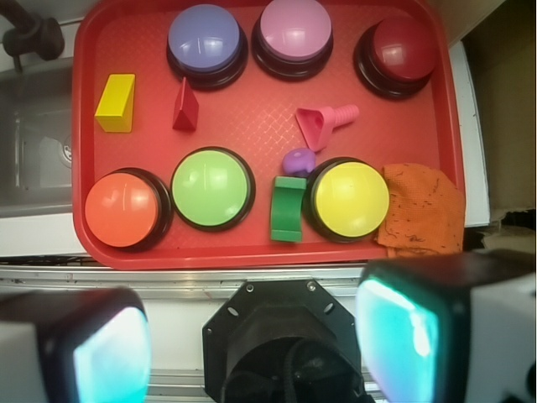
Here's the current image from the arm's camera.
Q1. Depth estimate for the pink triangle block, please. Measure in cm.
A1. 27.2 cm

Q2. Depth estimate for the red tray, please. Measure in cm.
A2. 28.5 cm

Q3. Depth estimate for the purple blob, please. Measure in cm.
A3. 26.9 cm

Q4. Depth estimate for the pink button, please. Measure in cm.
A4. 26.4 cm

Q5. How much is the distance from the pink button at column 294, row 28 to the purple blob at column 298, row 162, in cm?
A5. 13.2 cm

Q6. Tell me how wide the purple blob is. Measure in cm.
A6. 3.2 cm

